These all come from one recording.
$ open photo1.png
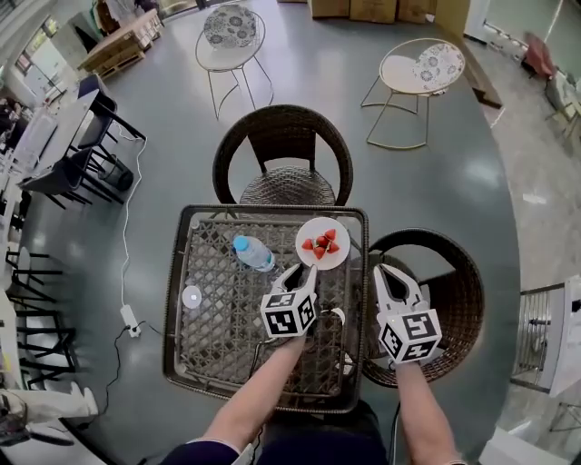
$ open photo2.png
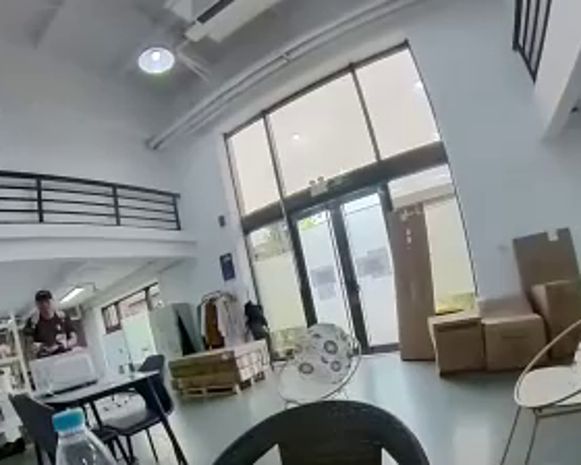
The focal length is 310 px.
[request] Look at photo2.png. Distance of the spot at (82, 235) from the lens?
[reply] roughly 393 cm
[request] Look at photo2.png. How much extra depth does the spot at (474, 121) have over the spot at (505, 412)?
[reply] roughly 205 cm
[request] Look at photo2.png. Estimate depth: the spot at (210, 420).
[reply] roughly 261 cm
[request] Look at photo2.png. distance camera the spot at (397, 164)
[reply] roughly 425 cm
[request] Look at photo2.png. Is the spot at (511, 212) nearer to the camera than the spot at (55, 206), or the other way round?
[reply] the spot at (511, 212)
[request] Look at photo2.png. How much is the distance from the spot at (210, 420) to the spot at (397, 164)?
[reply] roughly 387 cm
